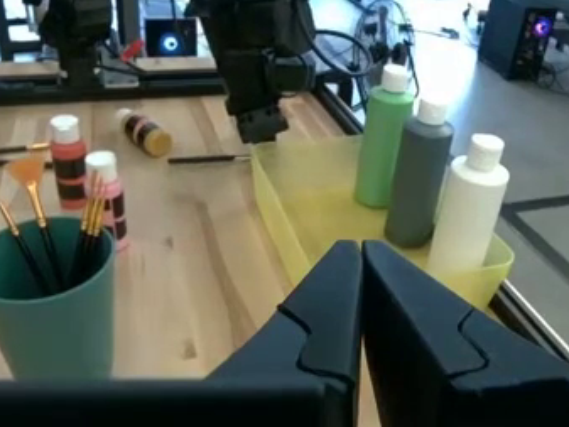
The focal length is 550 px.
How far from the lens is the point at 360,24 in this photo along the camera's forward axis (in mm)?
2707

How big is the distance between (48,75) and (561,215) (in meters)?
2.009

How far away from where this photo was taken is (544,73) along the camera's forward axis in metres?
3.496

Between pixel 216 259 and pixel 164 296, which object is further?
pixel 216 259

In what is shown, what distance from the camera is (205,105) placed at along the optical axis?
0.853 meters

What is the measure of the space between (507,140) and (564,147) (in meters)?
0.290

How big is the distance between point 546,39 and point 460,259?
3.399 metres

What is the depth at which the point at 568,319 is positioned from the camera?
1.694 metres

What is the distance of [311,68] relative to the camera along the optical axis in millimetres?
645

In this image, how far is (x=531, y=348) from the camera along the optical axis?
6.3 cm

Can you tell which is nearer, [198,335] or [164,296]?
[198,335]

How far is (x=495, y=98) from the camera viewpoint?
3153 mm

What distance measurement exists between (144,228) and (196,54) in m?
2.128

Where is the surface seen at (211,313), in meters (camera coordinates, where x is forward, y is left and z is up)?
(0.494, 0.062, -0.086)

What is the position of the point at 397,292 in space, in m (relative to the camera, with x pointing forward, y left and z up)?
(0.081, -0.017, -0.011)

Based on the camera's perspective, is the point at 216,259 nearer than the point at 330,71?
Yes

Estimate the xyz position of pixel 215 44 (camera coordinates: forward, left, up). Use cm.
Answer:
(60.7, 7.6, 18.8)

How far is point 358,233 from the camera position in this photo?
0.601 m

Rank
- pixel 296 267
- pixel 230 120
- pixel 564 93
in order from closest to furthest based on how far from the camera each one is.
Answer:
pixel 296 267, pixel 230 120, pixel 564 93

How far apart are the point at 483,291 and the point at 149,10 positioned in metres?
2.353

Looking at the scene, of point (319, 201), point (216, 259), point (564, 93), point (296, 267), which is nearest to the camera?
point (296, 267)

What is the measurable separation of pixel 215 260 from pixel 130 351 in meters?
0.127

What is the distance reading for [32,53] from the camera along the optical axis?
2.931 m
